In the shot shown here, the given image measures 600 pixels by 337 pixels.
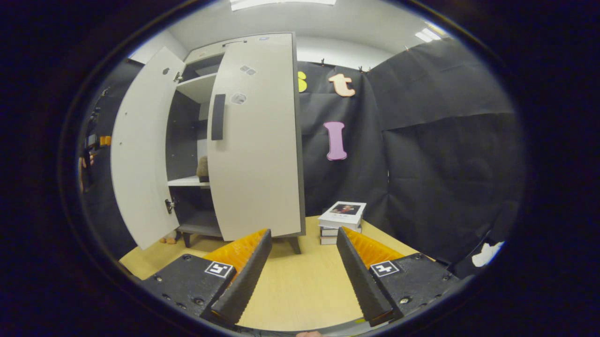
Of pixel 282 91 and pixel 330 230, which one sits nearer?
pixel 282 91

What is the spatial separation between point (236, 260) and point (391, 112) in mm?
1194

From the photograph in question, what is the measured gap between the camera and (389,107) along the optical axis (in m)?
0.860

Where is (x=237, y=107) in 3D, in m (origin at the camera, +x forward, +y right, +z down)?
(0.348, -0.173, -0.201)

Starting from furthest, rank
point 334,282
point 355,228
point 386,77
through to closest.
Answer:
point 386,77, point 355,228, point 334,282

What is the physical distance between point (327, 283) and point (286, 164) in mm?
406

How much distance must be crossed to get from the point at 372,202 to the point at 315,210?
45.9 centimetres

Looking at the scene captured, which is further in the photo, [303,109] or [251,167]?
[303,109]

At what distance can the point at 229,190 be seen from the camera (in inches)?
14.32

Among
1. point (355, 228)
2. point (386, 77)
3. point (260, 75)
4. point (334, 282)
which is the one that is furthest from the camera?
point (386, 77)

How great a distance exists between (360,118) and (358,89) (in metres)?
0.308

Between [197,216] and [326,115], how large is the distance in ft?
3.269

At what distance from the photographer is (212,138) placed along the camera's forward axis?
30.9cm

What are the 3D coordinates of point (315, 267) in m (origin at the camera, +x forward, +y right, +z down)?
(0.377, 0.046, 0.336)

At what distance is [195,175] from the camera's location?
591mm

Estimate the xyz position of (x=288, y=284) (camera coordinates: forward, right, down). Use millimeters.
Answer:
(297, -34, 348)

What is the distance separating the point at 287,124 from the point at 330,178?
0.665 meters

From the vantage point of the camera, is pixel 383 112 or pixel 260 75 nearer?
pixel 260 75

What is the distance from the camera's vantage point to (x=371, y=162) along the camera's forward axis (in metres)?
1.006

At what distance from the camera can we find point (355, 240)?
11.5 centimetres

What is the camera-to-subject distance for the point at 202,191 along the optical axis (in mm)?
631

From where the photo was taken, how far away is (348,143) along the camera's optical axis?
0.982 meters

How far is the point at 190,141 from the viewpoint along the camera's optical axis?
557 mm
